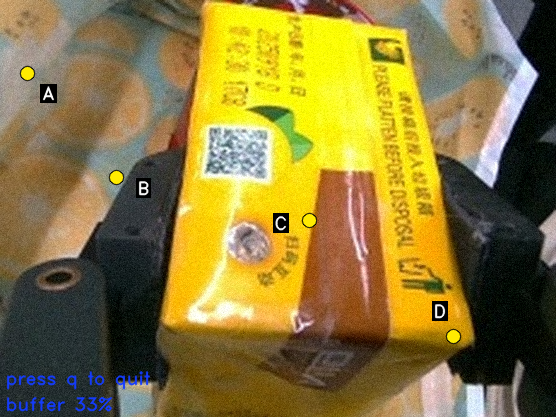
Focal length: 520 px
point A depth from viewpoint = 141 mm
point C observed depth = 74 mm
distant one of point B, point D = point B
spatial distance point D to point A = 129 mm
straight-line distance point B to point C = 147 mm
